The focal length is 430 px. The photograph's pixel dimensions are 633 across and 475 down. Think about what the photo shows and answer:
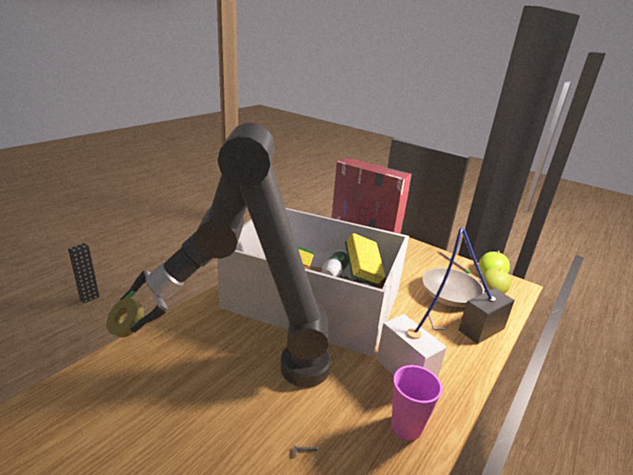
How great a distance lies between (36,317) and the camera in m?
2.177

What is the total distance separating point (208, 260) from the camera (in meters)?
0.794

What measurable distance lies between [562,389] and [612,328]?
27.83 inches

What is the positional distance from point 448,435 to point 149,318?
0.570m

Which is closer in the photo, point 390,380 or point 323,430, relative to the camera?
point 323,430

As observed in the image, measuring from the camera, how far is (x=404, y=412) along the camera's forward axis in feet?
2.319

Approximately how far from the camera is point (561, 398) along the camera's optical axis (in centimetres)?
194.5

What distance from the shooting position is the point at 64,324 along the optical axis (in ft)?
7.041

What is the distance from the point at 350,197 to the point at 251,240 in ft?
0.993

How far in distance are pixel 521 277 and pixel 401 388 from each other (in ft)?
5.863

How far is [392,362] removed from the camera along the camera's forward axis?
33.91 inches

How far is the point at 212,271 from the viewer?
2655 millimetres

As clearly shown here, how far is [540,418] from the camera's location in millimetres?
1839

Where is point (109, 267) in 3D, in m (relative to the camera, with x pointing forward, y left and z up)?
(2.615, 1.266, -0.182)

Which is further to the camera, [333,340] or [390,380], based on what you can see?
[333,340]

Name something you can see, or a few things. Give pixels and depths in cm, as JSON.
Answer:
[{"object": "sponge", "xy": [364, 260], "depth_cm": 95.2}, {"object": "bottle", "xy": [335, 264], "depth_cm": 95.0}, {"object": "bowl", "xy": [453, 286], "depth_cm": 116.3}]

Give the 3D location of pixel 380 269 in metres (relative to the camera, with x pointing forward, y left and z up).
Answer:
(0.964, -0.146, -0.072)

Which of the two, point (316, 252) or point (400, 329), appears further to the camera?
point (316, 252)
